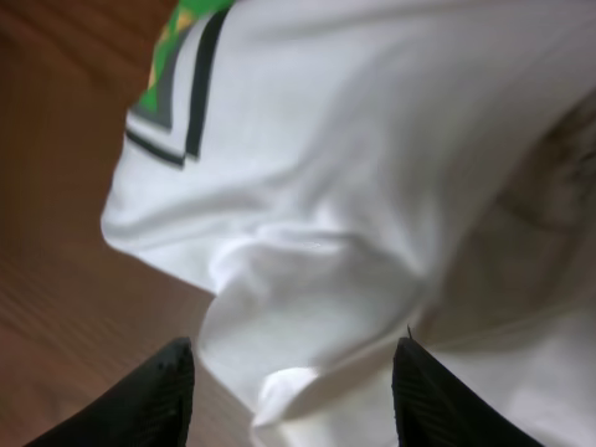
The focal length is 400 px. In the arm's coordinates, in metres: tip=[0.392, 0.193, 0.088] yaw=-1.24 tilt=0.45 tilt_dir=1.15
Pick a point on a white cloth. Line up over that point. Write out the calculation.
White cloth: at (379, 209)
Where the gripper would land: (350, 293)
Error right in the image ≈ 0.010 m
Error up in the image ≈ 0.032 m
Image right, in the arm's axes = (cos(yaw), sin(yaw)) = (cos(-1.24), sin(-1.24)) = (0.325, -0.946)
Image up, in the arm's axes = (-sin(yaw), cos(yaw)) = (0.946, 0.325)
Move = error right × image right + error up × image up = 0.010 × (0.325, -0.946) + 0.032 × (0.946, 0.325) = (0.034, 0.001) m
Target = tip + move = (0.392, 0.193) + (0.034, 0.001) = (0.426, 0.194) m
Length of the move = √(0.034² + 0.001²) = 0.034 m
Lined up already (within 0.02 m)? 0.034 ≥ 0.02, so no
